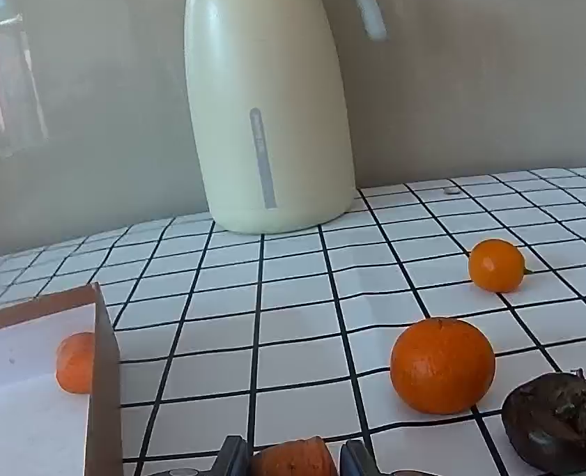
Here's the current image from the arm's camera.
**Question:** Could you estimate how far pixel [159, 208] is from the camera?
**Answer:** Estimated at 53.9 cm.

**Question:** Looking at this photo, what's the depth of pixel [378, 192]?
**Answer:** That's 50.4 cm.

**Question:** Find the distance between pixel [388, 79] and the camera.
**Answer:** The camera is 50.3 cm from pixel [388, 79].

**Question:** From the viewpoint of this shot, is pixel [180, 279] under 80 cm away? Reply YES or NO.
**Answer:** YES.

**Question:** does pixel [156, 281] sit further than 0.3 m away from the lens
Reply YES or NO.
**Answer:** YES.

